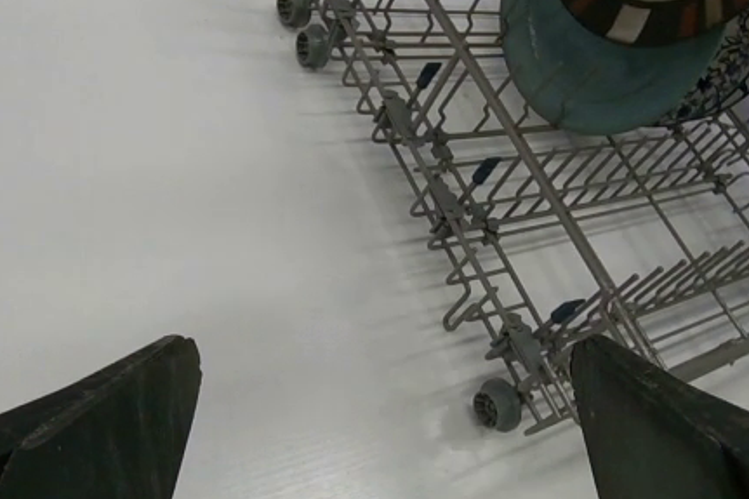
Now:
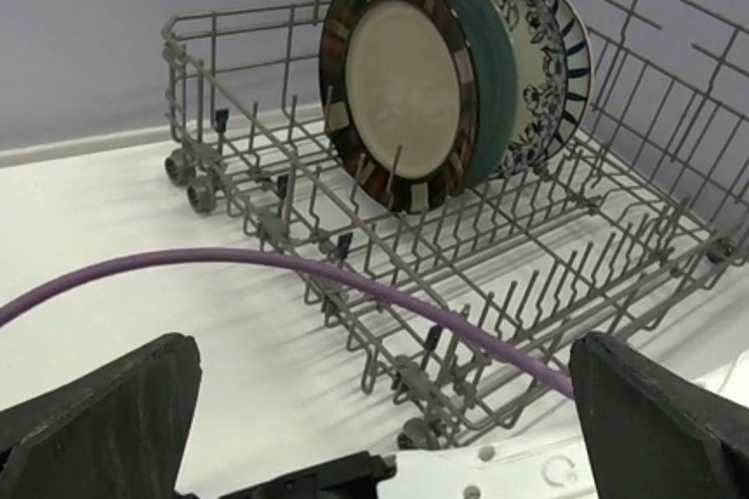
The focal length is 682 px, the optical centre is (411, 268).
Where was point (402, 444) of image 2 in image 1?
[478, 402]
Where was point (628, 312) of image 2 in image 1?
[738, 323]
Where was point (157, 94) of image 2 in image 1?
out of view
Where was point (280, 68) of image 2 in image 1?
out of view
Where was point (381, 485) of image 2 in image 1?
moved
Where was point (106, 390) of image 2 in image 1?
on the gripper
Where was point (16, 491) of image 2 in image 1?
on the gripper
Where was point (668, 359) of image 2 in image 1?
out of view
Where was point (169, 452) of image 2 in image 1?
on the gripper
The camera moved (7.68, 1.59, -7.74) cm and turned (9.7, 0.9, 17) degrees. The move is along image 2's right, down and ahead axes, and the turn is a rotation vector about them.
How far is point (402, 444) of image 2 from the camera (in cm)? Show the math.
In image 1: (478, 402)
Lens distortion: small
With the camera's turn undone = (478, 402) rotated by (-9.7, -0.9, -17) degrees = (526, 499)
Parallax in x = 526 - 402 = 124 px
Pixels from centre = 526 - 411 = 115 px
Depth = (focal length * move right - pixels from centre * move ahead) / parallax = (682 * 7.68 - 115 * (-7.74)) / 124 = (5237.76 - (-890.1)) / 124 = 6127.86 / 124 = 49.4 cm
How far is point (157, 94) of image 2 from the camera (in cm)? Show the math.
In image 1: out of view, so can't triangulate
Depth ≈ 72.6 cm
